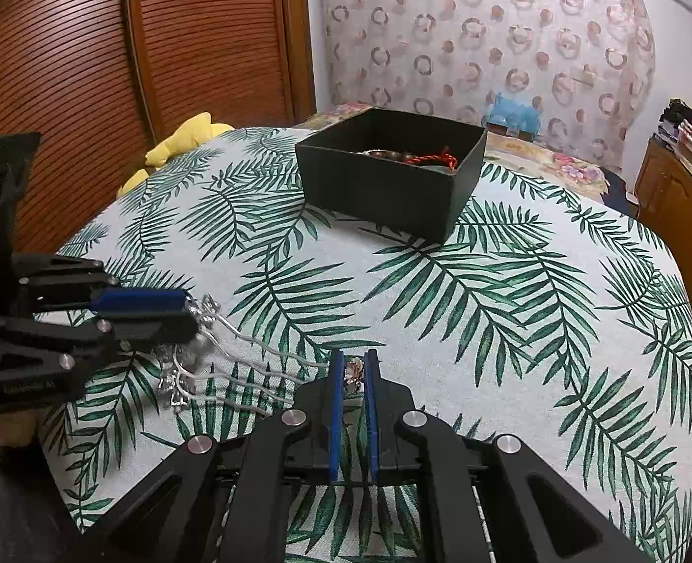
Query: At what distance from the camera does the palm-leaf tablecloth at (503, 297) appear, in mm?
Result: About 172 millimetres.
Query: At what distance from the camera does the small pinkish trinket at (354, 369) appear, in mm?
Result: About 127 millimetres.
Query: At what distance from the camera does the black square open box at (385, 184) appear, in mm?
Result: About 200 millimetres.
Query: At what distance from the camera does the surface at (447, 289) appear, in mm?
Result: About 181 millimetres.
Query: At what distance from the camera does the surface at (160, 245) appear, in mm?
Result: About 242 millimetres.
